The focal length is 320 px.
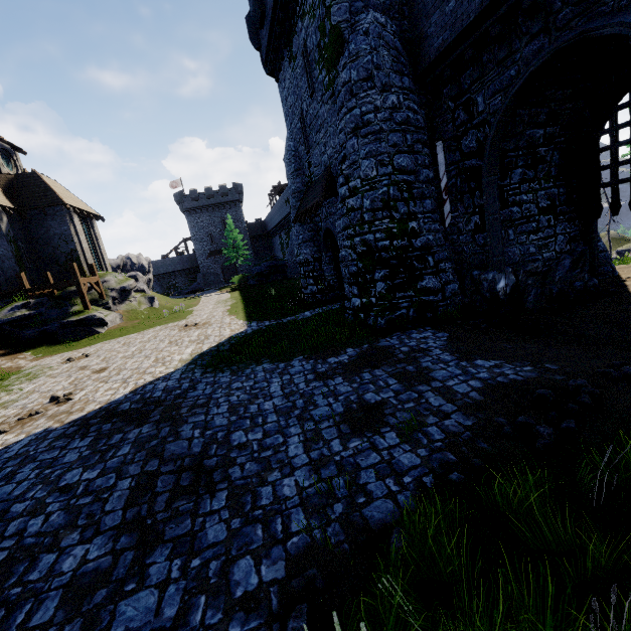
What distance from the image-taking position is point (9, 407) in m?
9.93

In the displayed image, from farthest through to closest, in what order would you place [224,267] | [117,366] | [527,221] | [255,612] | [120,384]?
1. [224,267]
2. [117,366]
3. [527,221]
4. [120,384]
5. [255,612]

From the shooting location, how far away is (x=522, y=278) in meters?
10.9

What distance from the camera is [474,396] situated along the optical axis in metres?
5.98

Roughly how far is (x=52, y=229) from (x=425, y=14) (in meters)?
28.5

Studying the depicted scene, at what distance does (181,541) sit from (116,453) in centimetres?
280

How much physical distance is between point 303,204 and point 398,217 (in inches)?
315

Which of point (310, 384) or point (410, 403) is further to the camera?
point (310, 384)

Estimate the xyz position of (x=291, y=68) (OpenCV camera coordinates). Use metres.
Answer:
(-1.20, -12.38, 16.06)

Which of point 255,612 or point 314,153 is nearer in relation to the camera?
point 255,612

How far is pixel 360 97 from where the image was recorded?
10.6 metres

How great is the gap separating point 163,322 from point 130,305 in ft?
22.0

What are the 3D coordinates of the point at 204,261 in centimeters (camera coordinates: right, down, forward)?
(-2006, -992, 5856)

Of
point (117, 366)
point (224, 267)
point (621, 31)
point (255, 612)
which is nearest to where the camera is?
point (255, 612)

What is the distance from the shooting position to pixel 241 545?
12.7 ft

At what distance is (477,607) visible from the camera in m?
2.78

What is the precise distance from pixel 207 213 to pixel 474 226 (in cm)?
5453

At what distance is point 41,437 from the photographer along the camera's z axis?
23.5 feet

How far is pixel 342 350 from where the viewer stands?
32.8 ft

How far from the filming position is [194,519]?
4420mm

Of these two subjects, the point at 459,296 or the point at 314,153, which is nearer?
the point at 459,296

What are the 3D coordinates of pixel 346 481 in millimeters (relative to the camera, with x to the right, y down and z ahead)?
(444, 2335, 4553)

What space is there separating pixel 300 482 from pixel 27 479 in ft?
16.0
